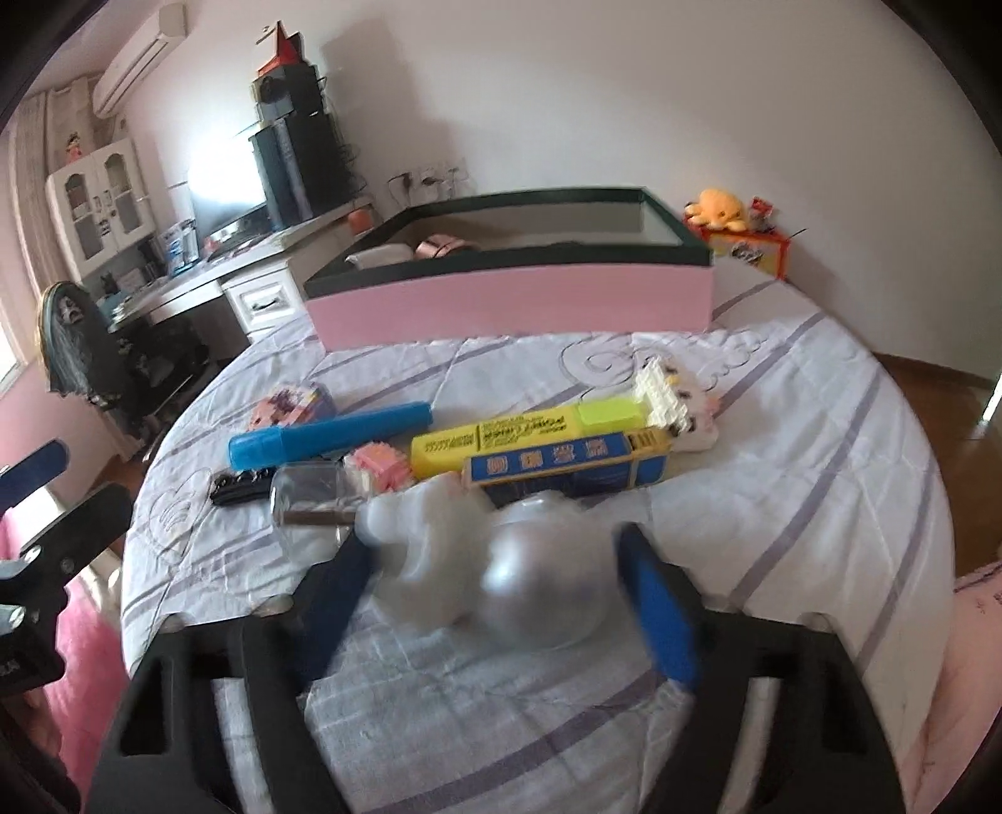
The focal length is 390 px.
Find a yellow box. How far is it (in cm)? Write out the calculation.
Position in the image: (443, 450)
Opposite edges: (411, 459), (644, 405)
Size in pixels = sqrt((644 - 411)^2 + (459 - 405)^2) = 239 px
Physical size ≈ 10.2 cm
Distance from the camera = focal length * physical size / size in pixels = 390 * 10.2 / 239 = 16.6 cm
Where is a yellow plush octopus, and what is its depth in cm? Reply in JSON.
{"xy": [718, 210], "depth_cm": 84.0}
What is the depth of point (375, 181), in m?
1.14
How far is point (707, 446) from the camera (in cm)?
14.4
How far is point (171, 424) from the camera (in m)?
1.36
